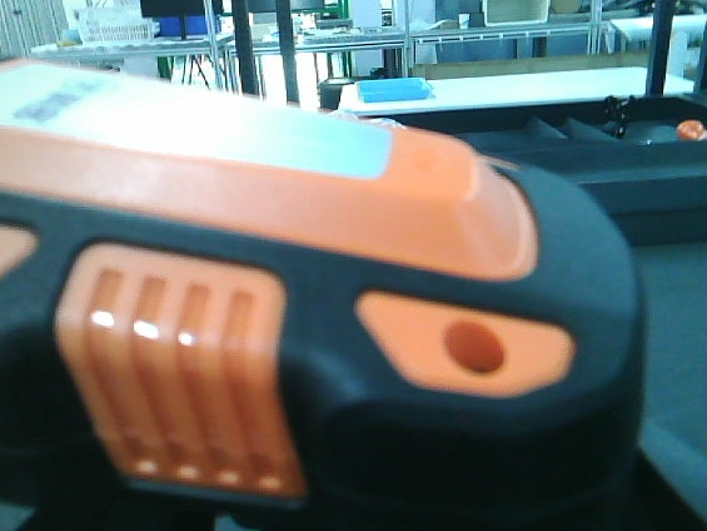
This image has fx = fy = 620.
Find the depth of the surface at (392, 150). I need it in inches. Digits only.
3.3
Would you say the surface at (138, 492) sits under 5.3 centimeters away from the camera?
no
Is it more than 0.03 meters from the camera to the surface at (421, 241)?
yes
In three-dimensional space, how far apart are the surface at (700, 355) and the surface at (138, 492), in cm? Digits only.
52.6
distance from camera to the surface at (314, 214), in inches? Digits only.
2.8
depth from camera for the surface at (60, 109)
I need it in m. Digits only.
0.083
